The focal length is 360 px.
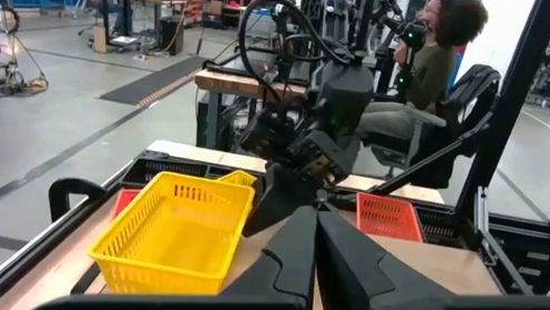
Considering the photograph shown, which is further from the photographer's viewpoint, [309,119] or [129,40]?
[129,40]

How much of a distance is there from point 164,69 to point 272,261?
5.360m

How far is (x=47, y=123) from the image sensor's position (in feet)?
10.280

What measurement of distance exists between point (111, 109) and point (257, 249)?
3.617m

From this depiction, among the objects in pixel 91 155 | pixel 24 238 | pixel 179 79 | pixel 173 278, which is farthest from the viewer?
pixel 179 79

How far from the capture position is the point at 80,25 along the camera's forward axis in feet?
18.889

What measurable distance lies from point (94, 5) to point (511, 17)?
5.591m

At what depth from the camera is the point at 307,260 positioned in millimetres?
71

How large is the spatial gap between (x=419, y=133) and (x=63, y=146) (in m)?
2.586

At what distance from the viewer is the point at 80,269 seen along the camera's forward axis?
54.4 centimetres

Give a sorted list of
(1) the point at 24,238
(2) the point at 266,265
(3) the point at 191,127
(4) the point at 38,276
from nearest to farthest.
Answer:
(2) the point at 266,265 → (4) the point at 38,276 → (1) the point at 24,238 → (3) the point at 191,127

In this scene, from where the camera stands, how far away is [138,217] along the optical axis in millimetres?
361

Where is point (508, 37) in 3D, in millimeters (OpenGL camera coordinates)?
(2579, 1298, -3867)

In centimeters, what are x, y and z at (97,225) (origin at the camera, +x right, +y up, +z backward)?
(-31.4, -12.4, -63.9)

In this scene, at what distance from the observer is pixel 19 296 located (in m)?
0.485

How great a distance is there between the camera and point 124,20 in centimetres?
539.3

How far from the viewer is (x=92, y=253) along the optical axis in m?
0.271

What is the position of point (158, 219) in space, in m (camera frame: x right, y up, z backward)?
(-0.128, -0.071, -0.396)

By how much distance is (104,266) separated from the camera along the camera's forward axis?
272 mm

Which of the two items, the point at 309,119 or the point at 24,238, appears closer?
the point at 309,119

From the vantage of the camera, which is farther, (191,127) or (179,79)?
(179,79)

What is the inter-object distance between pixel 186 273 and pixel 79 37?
664.9 cm

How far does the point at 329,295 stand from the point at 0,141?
3380mm
